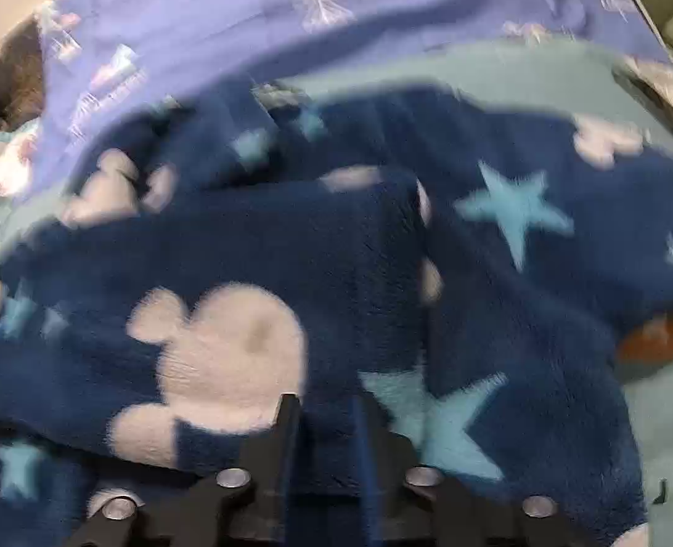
* **the dark blue fleece garment near column 359, row 259 distance from viewpoint:** 132 millimeters
* **3D dist pixel column 417, row 267 to the dark blue fleece garment near column 359, row 259:** 21 millimeters
* **deeper of pixel column 156, row 180 and pixel column 462, row 75:** pixel column 462, row 75
